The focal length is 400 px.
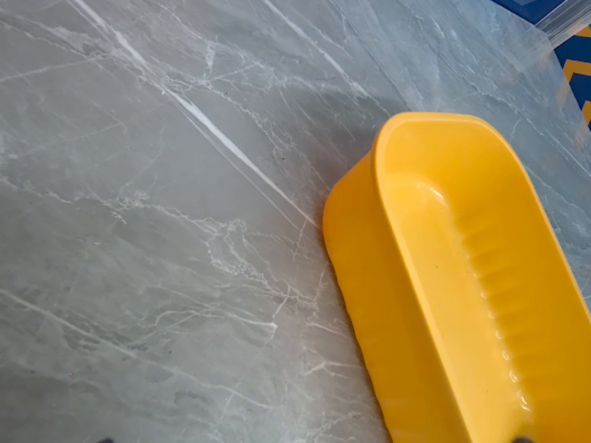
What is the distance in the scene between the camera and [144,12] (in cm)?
23.1

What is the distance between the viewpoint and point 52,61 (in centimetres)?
19.3

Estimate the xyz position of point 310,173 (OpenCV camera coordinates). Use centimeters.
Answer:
(1.0, -2.8, 25.4)

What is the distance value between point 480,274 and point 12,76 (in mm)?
313

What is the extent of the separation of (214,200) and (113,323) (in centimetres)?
7.3

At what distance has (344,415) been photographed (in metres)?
0.202

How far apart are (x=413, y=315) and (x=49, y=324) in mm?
148

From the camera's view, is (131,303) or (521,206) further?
(521,206)

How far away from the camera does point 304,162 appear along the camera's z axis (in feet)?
0.834

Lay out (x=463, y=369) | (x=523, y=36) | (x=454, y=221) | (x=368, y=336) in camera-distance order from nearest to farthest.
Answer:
(x=368, y=336) → (x=463, y=369) → (x=454, y=221) → (x=523, y=36)

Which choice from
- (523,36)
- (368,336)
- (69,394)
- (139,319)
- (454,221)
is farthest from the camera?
(523,36)

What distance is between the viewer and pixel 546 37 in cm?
68.4

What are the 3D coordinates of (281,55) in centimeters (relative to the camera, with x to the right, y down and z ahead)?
(-0.9, -10.7, 28.1)

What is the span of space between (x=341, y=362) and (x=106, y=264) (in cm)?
12.5

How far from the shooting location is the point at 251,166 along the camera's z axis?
0.230m

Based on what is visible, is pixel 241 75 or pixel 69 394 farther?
pixel 241 75

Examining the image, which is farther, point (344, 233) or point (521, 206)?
point (521, 206)

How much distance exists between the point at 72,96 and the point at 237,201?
0.087m

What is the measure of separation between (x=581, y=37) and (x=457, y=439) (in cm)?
83.5

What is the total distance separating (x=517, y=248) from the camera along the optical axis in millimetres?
288

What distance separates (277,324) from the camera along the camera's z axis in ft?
0.663

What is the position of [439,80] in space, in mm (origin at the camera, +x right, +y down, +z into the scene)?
(148, -134, 403)

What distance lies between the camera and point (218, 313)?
0.189 meters
